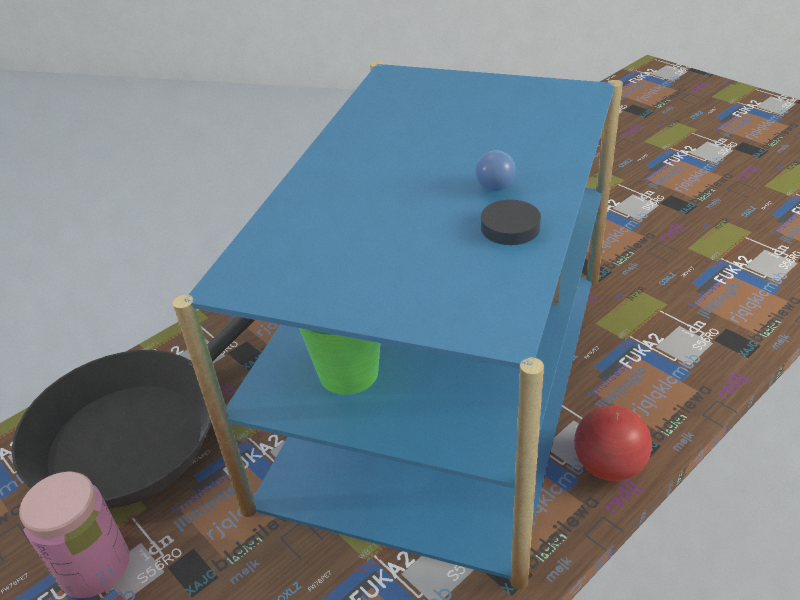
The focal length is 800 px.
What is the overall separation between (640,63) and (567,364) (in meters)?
0.949

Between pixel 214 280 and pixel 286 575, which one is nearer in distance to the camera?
pixel 214 280

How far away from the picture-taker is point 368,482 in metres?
0.910

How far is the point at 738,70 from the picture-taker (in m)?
3.068

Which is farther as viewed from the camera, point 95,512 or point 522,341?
point 95,512

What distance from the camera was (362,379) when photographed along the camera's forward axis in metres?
0.798

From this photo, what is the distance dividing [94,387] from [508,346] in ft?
2.100

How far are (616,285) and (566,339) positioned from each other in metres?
0.146

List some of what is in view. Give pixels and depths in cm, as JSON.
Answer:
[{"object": "jar", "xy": [74, 534], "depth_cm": 76.5}, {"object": "pan", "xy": [120, 422], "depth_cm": 100.9}]

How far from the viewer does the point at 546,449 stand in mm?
929

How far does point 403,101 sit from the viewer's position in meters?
0.965

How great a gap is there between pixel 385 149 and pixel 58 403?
0.530m

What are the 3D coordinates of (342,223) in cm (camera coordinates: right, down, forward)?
(-5.6, -7.4, 77.5)

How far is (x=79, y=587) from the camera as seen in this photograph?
0.810 metres

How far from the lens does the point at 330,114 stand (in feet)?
11.078

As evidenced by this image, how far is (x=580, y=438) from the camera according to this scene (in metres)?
0.877

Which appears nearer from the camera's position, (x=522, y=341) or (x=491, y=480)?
(x=522, y=341)

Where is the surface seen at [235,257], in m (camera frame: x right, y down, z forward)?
(-0.154, -0.040, 0.744)
